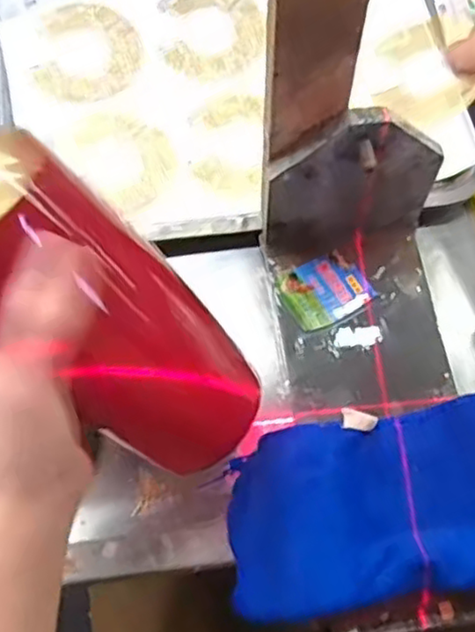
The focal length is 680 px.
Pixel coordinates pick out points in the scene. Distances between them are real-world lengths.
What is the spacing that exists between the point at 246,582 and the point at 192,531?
1.91 inches

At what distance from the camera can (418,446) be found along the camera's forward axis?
0.36 metres

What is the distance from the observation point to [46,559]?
30.1 cm

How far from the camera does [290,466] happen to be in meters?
0.36

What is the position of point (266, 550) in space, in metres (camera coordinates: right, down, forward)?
(0.015, 0.124, 0.355)

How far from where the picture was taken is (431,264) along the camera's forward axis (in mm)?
453

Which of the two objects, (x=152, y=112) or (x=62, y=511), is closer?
(x=62, y=511)

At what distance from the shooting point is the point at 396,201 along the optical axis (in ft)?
1.34

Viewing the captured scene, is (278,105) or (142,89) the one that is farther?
(142,89)

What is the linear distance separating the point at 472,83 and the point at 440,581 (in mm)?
328

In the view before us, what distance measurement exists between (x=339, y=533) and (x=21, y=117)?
349mm

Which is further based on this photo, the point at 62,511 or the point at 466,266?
the point at 466,266

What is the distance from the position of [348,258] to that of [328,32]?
17.3 centimetres

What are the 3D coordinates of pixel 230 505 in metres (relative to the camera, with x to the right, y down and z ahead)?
(-0.004, 0.111, 0.392)

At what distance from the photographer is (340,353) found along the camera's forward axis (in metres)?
0.42

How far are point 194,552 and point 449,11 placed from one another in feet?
1.35

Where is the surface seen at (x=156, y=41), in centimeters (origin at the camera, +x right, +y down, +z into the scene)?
(-6.0, -20.3, 51.6)

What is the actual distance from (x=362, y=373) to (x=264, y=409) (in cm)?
6.6

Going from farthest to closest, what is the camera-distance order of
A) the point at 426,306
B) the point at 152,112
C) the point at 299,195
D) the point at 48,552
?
the point at 152,112
the point at 426,306
the point at 299,195
the point at 48,552

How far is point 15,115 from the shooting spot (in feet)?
1.58

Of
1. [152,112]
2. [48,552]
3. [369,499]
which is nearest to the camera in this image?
[48,552]

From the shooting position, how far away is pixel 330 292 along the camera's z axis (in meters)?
0.43

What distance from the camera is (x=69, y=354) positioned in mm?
266
